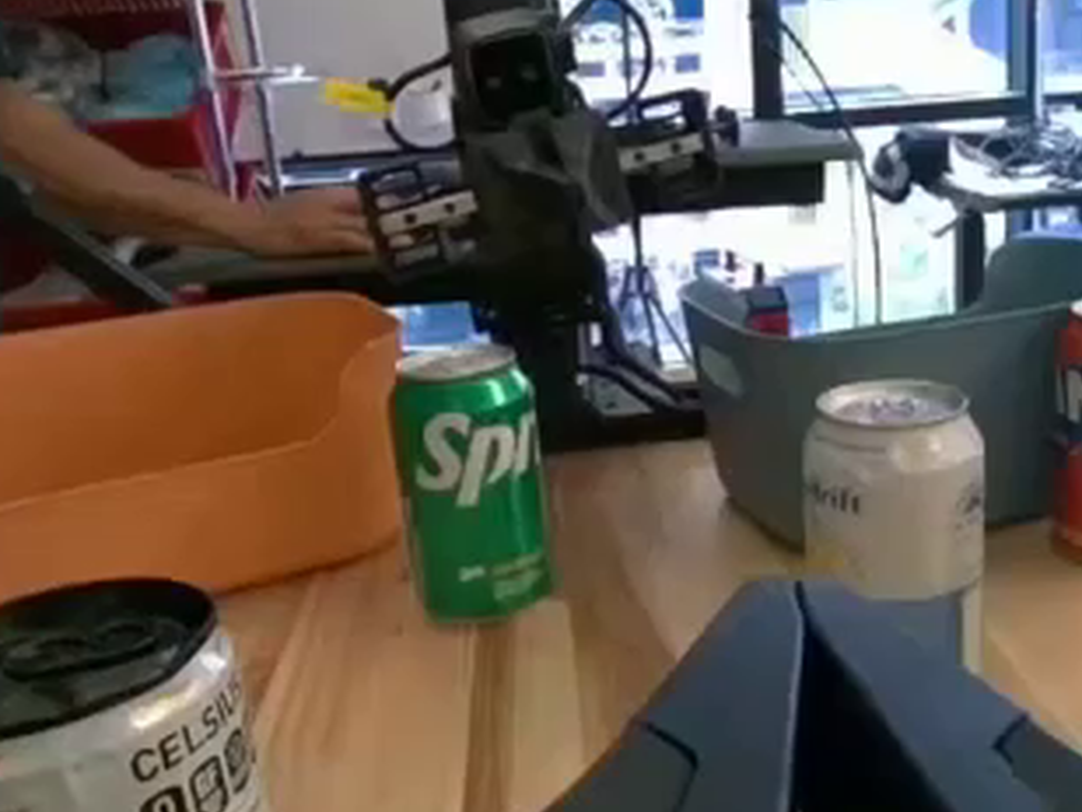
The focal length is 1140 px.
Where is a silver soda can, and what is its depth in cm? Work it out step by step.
Position in the image: (898, 449)
Edges: (807, 526), (982, 526)
Apparent size = 982 - 807 = 175 px
Physical size ≈ 6.2 cm
Depth = focal length × physical size / apparent size = 1140 × 6.2 / 175 = 40.4 cm
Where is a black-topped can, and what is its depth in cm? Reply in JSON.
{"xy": [64, 754], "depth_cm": 22.6}
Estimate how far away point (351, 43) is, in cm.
284.3
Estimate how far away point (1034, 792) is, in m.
0.07
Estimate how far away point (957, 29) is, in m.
3.54
